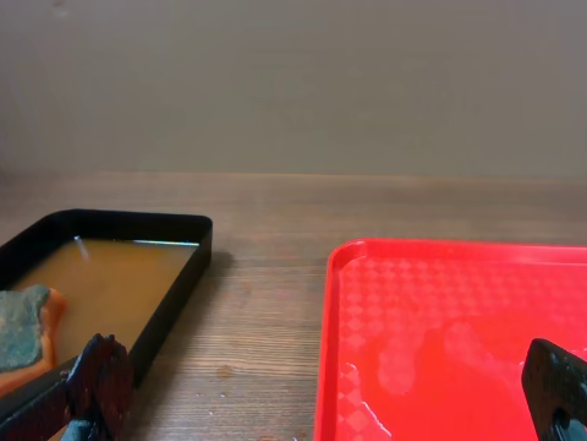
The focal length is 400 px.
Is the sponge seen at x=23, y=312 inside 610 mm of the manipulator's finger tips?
yes
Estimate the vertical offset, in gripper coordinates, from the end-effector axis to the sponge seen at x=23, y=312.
124 mm down
